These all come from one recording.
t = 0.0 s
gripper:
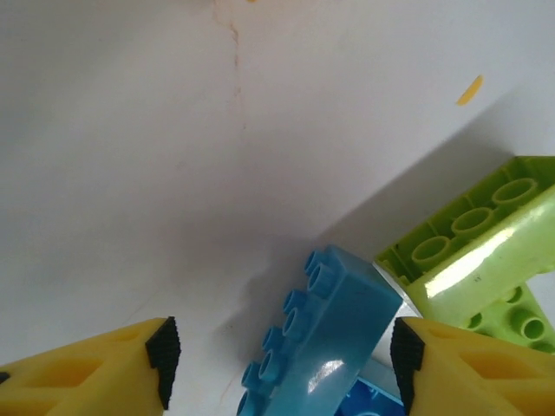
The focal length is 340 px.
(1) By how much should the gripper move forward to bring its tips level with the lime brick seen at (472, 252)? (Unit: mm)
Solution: About 11 mm
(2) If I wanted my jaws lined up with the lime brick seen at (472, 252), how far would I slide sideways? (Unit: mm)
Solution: 53 mm to the right
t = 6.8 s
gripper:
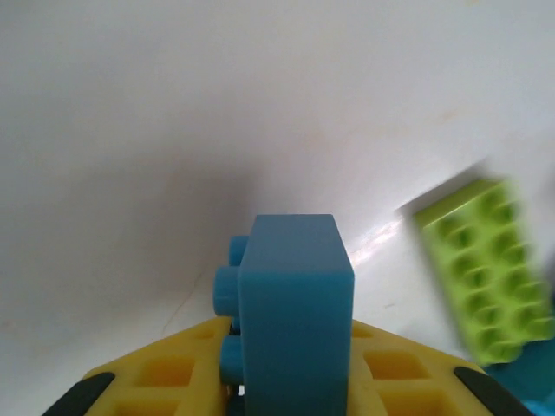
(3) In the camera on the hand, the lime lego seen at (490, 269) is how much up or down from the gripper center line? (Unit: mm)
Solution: 3 mm up
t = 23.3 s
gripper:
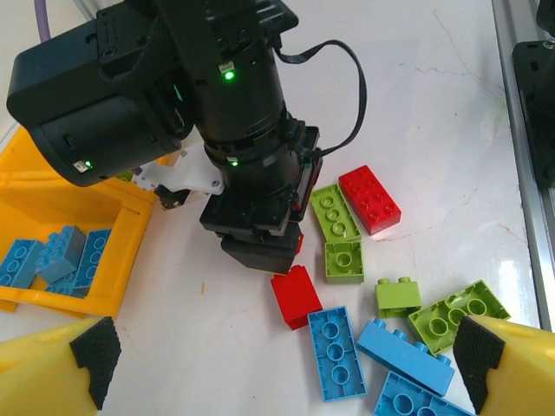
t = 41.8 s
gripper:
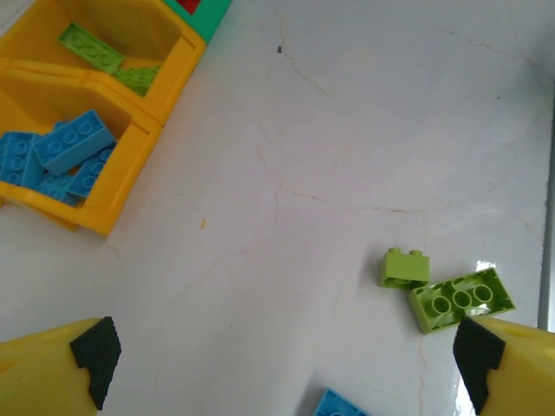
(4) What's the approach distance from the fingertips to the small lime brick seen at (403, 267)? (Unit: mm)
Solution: About 138 mm
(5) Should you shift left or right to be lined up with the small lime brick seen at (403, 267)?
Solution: Right
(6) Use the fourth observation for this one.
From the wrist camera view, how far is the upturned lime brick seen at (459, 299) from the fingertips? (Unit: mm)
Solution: About 210 mm
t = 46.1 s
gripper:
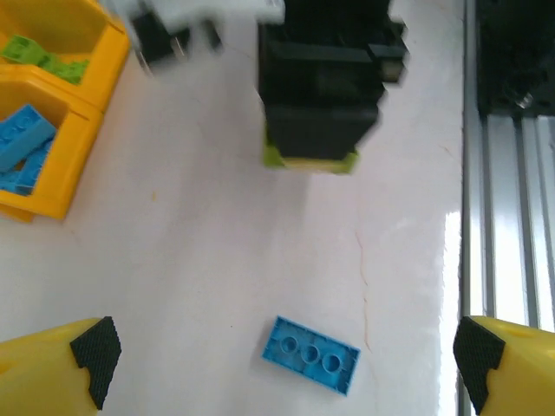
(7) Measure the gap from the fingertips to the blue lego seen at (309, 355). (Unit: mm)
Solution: About 165 mm
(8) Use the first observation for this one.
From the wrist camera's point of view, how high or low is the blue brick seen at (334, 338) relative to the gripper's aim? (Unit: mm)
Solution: 4 mm down
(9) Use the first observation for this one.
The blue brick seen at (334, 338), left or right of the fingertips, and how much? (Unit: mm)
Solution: 15 mm to the right
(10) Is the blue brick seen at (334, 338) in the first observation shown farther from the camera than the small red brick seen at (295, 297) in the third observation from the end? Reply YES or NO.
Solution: NO
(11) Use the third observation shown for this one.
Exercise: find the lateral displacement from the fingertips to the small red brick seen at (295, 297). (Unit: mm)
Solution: 11 mm to the right
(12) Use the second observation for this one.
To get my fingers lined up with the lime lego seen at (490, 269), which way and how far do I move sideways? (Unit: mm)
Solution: 71 mm to the right
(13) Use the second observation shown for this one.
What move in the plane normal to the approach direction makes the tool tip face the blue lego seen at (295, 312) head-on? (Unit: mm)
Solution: 2 mm to the right; 30 mm up
